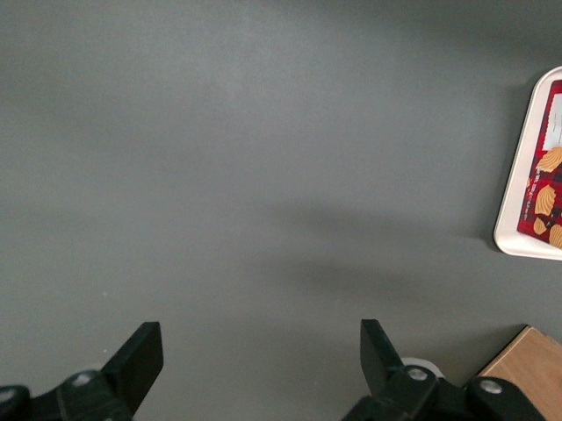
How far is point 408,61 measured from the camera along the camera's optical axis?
459 mm

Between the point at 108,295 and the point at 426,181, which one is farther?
the point at 108,295

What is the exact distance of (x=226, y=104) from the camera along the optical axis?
0.482 metres

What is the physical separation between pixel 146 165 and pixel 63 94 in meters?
0.150

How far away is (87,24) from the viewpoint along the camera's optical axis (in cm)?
46.1

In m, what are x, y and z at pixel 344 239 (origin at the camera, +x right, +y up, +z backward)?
(0.094, -0.037, -0.527)

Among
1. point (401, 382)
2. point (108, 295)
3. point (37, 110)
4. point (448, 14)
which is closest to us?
point (401, 382)

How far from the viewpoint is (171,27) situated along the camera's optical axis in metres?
0.458

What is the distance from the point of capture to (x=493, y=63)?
455 millimetres

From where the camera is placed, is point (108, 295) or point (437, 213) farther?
point (108, 295)

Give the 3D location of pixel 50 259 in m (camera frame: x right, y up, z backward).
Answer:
(-0.381, -0.072, -0.553)

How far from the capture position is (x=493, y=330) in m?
0.558

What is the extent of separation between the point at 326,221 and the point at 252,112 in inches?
7.62

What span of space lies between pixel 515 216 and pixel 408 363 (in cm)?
29.5

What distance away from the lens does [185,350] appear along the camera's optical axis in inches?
23.23

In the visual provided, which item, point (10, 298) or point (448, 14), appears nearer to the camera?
point (448, 14)

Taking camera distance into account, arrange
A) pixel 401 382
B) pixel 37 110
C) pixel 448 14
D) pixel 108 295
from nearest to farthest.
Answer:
1. pixel 401 382
2. pixel 448 14
3. pixel 37 110
4. pixel 108 295

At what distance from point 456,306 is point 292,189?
0.327m

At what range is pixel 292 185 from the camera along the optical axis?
1.666 feet

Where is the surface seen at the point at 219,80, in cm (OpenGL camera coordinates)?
(-8.9, 18.8, -47.3)

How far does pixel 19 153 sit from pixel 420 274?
25.27 inches

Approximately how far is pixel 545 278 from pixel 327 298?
0.342 meters

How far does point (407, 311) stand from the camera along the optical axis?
0.555 meters
